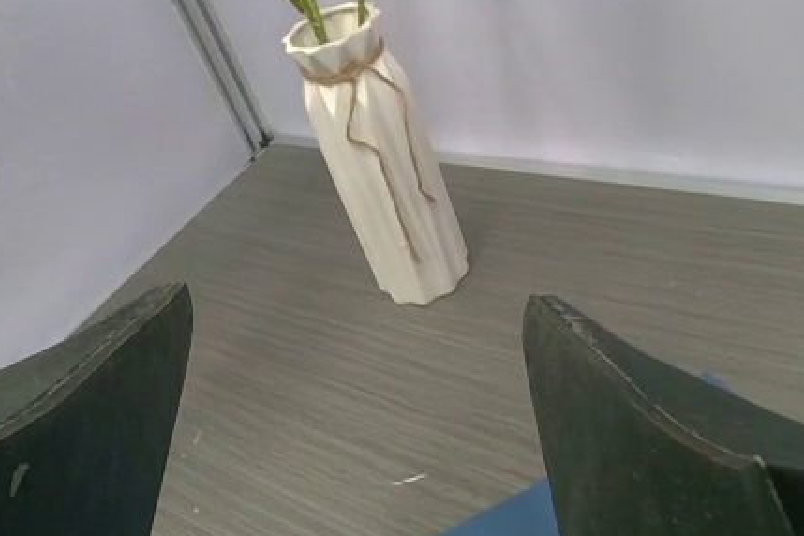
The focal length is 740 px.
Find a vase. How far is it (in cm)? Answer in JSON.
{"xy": [360, 105], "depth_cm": 50.1}
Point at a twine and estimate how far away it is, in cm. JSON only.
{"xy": [357, 68], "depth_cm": 49.2}
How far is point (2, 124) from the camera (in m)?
0.73
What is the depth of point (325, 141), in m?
0.53
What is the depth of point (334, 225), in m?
0.74
